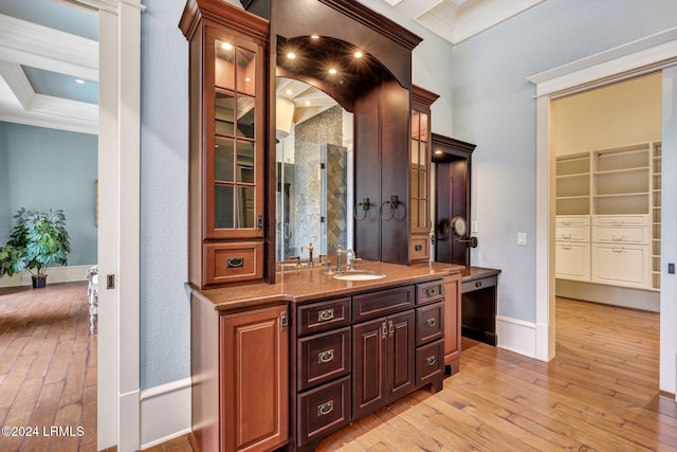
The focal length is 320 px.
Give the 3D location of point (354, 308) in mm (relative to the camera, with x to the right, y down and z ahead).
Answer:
(92, 464, 1782)

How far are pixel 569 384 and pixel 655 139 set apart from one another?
3.90m

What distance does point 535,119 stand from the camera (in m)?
2.97

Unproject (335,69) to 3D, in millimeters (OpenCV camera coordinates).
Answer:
(-21, -1246, 2523)

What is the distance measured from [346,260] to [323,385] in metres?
1.21

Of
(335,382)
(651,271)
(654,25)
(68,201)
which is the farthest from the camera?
(68,201)

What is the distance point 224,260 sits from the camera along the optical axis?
1690 millimetres

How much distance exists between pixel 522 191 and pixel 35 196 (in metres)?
7.69

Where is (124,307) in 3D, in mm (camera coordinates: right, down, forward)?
(-1140, 434, 1688)

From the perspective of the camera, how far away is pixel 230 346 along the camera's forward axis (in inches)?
55.7

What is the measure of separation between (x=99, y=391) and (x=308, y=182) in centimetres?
181

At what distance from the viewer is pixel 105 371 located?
5.60 ft

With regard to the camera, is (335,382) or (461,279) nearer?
(335,382)

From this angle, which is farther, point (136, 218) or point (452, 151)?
point (452, 151)

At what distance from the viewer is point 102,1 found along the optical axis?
5.38ft

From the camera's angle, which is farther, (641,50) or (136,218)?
(641,50)

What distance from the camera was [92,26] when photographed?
9.52 ft

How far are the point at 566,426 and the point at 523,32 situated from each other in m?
3.32

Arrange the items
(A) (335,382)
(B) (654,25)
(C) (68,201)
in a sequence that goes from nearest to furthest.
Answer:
(A) (335,382)
(B) (654,25)
(C) (68,201)

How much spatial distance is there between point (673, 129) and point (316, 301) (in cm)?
280

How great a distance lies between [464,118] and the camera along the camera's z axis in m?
3.60

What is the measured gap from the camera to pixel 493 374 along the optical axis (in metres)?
2.60

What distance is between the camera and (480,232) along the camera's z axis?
11.3ft
